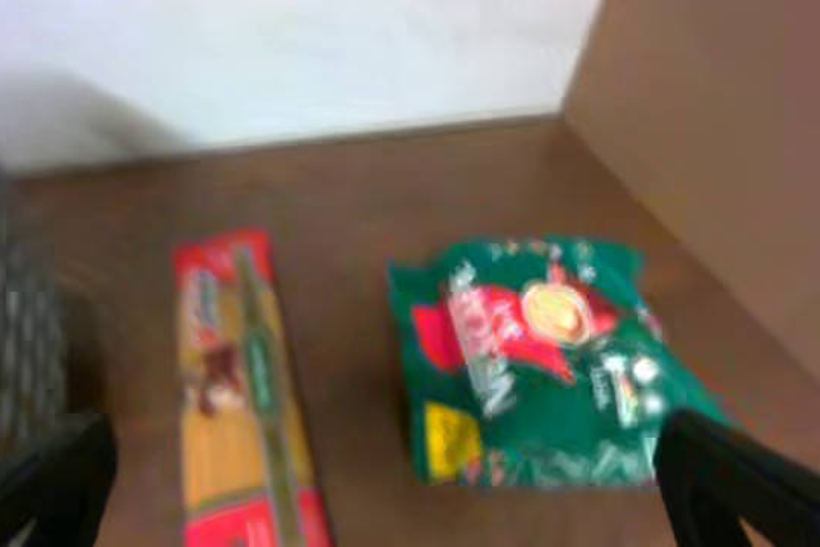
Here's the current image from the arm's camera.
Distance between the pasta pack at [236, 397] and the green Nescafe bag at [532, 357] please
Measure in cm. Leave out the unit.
21.7
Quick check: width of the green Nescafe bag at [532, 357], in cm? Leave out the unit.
20.7
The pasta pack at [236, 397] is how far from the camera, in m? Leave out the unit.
0.361
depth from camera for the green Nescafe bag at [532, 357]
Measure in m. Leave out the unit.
0.353
